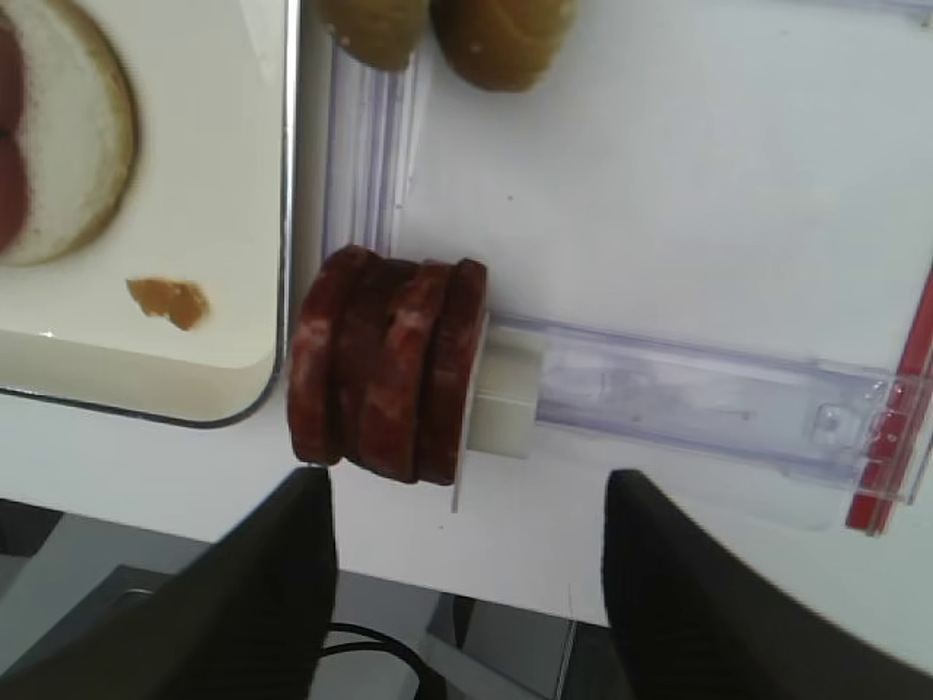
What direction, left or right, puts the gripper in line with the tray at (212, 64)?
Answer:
left
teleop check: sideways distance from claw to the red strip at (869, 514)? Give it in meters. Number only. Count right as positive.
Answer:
0.125
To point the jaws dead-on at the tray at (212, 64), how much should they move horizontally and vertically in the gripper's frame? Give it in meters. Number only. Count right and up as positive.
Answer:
(-0.074, 0.069)
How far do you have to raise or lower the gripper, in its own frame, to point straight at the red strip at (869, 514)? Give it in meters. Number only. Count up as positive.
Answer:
-0.062
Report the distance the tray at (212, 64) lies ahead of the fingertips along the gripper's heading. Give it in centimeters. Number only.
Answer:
12.5
